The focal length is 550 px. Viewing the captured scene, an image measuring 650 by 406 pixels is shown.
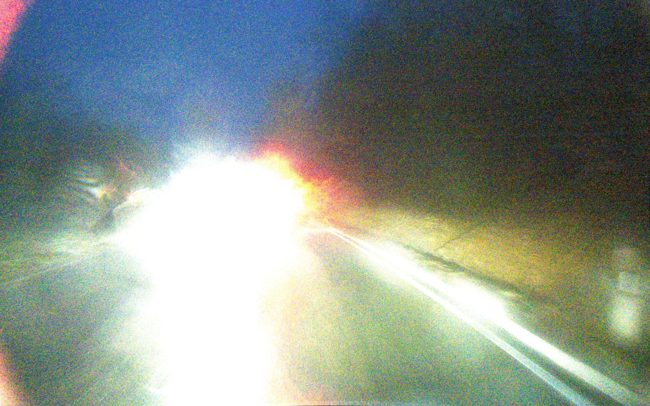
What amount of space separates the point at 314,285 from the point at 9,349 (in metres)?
5.09

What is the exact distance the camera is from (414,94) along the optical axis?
26.3 metres

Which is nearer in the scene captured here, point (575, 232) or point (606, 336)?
point (606, 336)

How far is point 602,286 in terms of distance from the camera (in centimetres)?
537

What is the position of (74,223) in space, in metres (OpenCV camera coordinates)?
(-10.94, 0.97, 23.38)

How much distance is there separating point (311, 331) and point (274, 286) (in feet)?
9.46

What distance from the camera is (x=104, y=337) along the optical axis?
20.2ft

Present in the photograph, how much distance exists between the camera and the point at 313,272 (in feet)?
37.4

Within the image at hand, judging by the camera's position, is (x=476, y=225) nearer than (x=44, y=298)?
No

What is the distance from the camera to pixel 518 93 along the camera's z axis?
18612mm

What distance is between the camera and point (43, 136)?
4574 cm

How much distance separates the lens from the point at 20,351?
5.68 meters

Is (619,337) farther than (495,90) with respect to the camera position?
No

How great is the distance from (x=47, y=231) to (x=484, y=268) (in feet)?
49.6

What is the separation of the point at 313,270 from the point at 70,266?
17.3 ft

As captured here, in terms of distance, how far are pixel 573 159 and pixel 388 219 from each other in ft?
34.4

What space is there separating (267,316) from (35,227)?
54.8 ft

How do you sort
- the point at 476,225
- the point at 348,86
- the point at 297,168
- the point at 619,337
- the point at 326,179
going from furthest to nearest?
1. the point at 297,168
2. the point at 326,179
3. the point at 348,86
4. the point at 476,225
5. the point at 619,337

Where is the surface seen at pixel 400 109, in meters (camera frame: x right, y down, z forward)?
(3.55, -4.34, 27.62)

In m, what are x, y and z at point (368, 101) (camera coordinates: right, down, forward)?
(2.48, -6.01, 35.19)

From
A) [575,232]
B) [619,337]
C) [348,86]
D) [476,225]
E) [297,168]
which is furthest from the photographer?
[297,168]

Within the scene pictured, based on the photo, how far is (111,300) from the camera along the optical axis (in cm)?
815

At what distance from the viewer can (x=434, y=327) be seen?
691 centimetres
